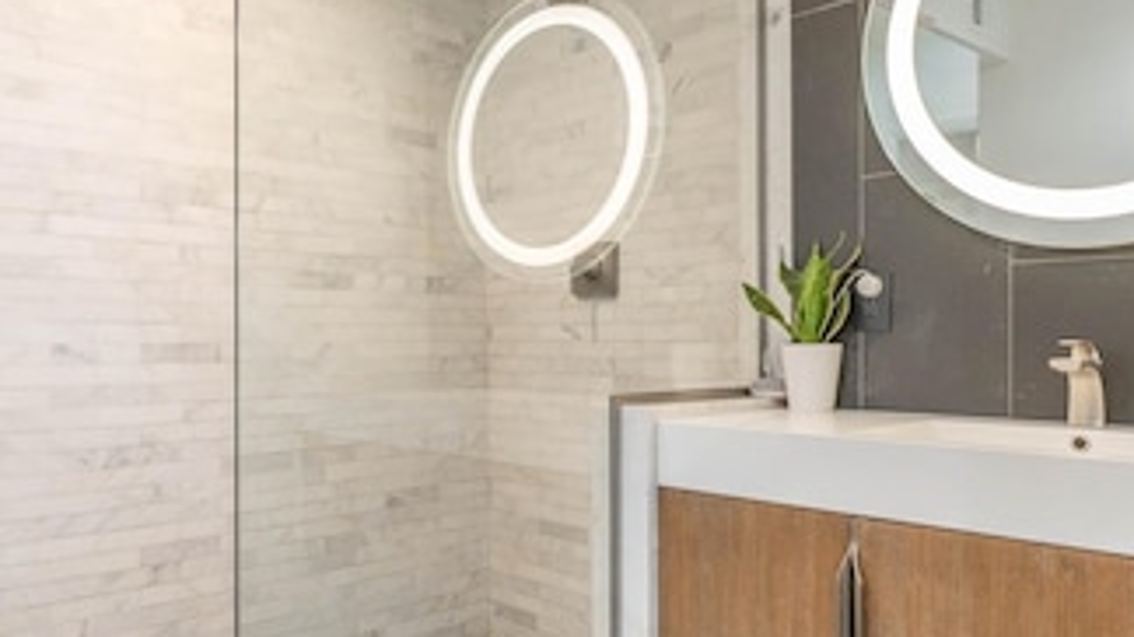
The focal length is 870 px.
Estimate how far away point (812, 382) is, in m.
2.037
